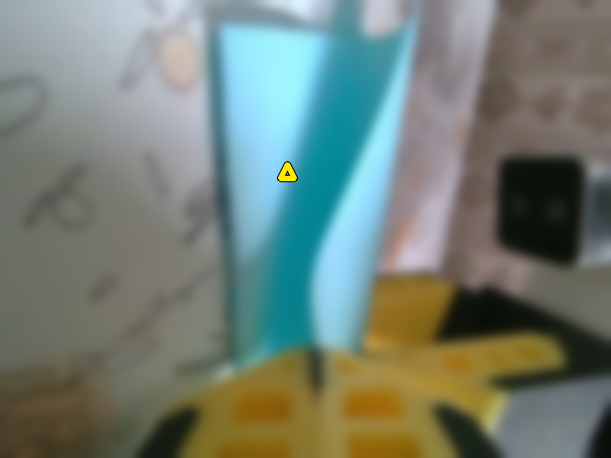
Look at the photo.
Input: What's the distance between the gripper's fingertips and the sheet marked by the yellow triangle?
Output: Roughly 49 mm.
